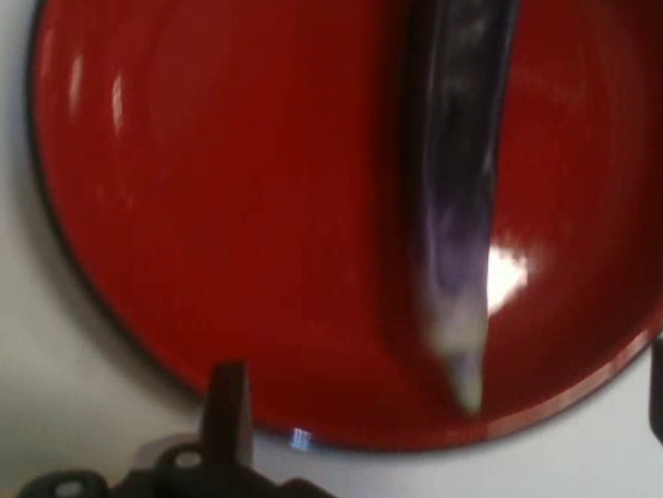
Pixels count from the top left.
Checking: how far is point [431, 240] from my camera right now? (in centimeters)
About 31.8 cm
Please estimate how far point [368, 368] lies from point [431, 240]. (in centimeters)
About 5.0 cm
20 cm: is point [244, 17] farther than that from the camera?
Yep
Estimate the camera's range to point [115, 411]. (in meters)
About 0.318 m
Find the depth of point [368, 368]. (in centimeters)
About 32.3 cm
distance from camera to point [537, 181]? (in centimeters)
About 34.7 cm
